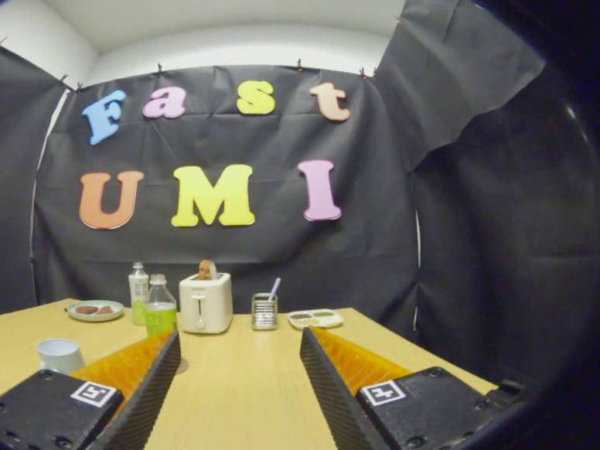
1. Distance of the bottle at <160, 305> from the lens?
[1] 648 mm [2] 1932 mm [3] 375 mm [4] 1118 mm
[3]
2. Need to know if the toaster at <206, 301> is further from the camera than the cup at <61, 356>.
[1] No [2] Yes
[2]
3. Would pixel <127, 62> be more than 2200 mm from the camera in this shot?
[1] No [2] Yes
[1]
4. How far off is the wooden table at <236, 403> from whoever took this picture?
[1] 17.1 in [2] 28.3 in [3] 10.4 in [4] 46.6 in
[3]
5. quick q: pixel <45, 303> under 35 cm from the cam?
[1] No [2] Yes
[1]
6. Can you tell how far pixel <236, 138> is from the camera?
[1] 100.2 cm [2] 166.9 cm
[1]
